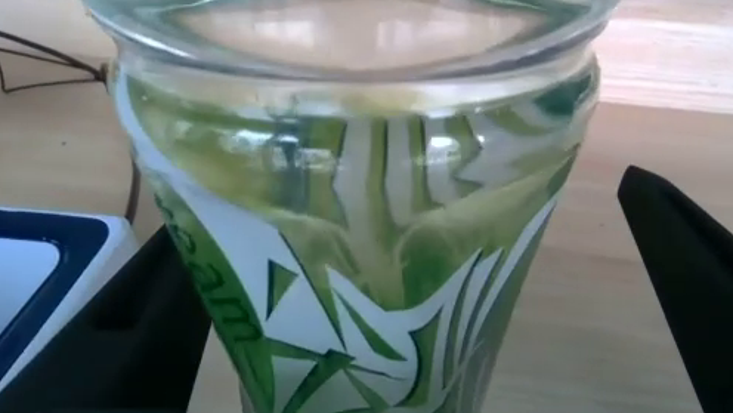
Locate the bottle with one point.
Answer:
(373, 234)

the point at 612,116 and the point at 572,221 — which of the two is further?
the point at 612,116

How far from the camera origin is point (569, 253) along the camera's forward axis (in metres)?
0.26

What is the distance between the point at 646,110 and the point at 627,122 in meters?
0.03

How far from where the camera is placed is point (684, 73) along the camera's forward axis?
380 millimetres

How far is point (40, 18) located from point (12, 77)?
8.9cm

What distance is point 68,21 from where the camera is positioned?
0.52 metres

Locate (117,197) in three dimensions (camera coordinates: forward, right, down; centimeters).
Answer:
(32.0, -15.8, -0.6)

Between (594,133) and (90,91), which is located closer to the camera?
(594,133)

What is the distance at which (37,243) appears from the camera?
17.0 centimetres

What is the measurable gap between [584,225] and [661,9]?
20.7cm

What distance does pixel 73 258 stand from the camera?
0.16 meters

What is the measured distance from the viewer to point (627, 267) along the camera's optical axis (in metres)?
0.25

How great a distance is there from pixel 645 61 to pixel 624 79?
0.02 m

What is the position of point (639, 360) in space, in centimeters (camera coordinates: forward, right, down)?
(20.8, 12.2, 6.9)

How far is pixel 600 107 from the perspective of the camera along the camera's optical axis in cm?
39.8

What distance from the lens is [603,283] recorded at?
0.803 ft

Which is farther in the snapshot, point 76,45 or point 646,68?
point 76,45
